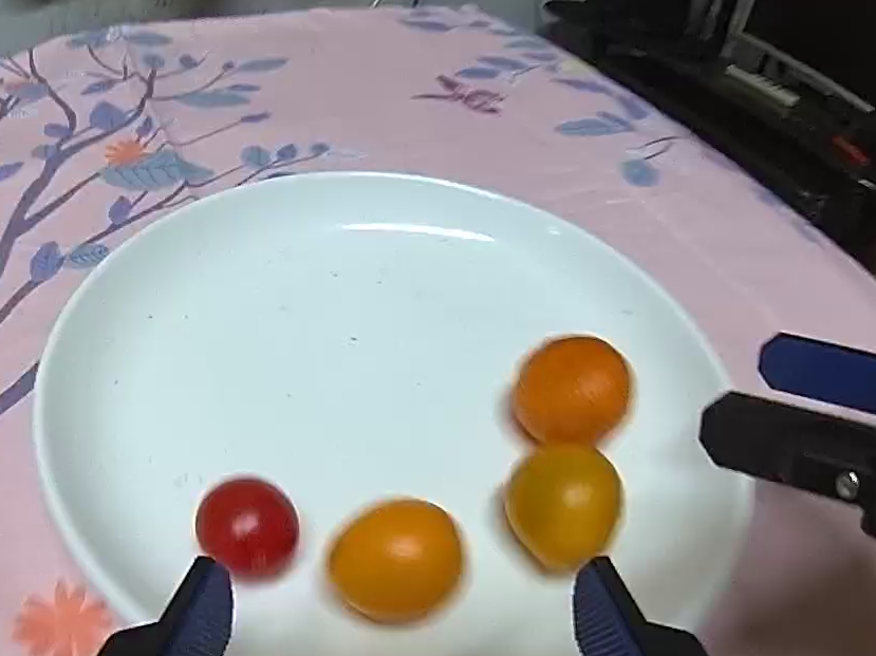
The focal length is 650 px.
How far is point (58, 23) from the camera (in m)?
0.744
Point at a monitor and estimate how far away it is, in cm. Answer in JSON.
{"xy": [833, 29], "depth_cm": 97.1}
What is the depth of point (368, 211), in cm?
30.5
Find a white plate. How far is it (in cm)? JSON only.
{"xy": [303, 303], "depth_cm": 27.4}
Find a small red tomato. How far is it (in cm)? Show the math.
Position in the image: (246, 526)
Endpoints: (207, 492), (292, 561)
Size in pixels = √((292 − 207)² + (561 − 492)²) = 109 px
Real size ≈ 3.1 cm
Depth = focal length × real size ÷ size in pixels = 650 × 3.1 ÷ 109 = 18.5 cm
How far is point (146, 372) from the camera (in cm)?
23.4
